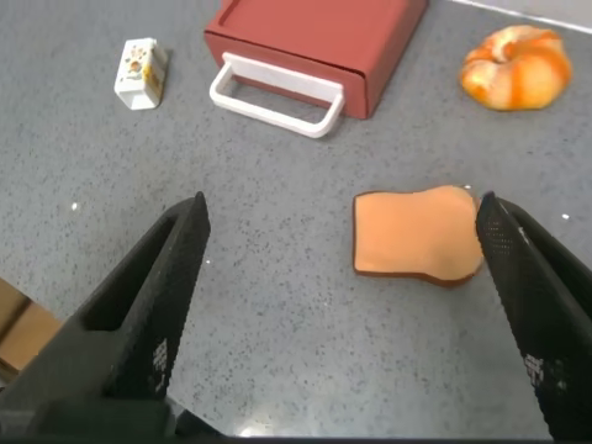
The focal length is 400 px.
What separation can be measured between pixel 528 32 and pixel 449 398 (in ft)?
1.252

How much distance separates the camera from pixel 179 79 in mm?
532

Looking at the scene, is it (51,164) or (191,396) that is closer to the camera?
(191,396)

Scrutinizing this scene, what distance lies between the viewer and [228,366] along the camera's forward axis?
1.249 ft

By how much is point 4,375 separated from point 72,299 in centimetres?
12.6

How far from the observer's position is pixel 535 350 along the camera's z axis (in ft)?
0.297

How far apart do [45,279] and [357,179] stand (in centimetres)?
36.5

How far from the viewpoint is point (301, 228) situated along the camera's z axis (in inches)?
16.52

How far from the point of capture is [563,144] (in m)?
0.398

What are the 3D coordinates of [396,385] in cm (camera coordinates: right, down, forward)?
(8.8, 14.3, 34.6)

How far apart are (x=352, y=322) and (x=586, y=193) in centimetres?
26.0

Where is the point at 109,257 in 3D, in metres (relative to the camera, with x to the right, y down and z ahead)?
(-0.207, 0.039, 0.452)

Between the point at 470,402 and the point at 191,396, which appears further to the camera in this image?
the point at 191,396

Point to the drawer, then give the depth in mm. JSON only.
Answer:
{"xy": [327, 36], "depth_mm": 412}

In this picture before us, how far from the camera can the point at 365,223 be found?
38.5 centimetres

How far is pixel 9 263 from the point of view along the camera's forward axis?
474mm

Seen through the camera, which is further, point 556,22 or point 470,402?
point 556,22

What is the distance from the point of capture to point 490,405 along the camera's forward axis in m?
0.326
